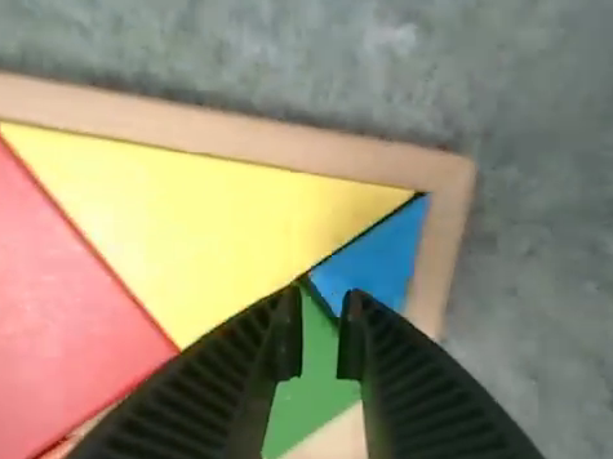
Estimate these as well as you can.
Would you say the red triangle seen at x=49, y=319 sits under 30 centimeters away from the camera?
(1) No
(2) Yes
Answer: 2
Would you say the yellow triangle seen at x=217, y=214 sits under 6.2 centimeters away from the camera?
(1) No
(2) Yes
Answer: 1
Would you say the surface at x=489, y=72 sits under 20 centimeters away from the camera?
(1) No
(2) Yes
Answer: 2
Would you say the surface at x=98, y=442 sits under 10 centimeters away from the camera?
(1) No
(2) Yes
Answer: 2
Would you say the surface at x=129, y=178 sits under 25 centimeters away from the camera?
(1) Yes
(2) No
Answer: 1
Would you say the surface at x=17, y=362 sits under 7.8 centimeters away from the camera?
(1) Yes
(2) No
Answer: 2
